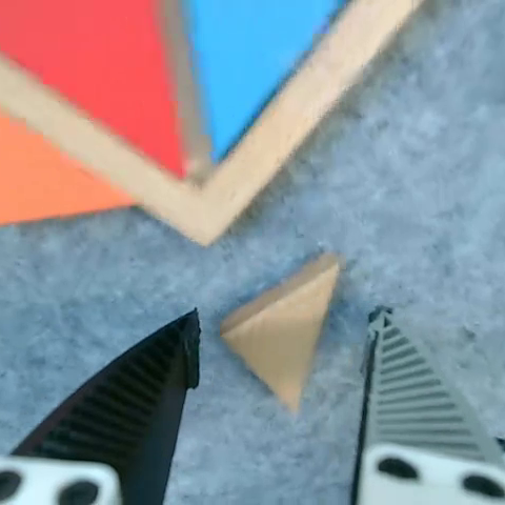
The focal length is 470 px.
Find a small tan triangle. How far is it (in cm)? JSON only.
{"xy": [283, 335], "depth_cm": 11.8}
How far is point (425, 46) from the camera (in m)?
0.096
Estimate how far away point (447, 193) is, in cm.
11.0
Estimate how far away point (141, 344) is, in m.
0.108
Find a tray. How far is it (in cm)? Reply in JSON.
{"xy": [208, 205], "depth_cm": 10.0}
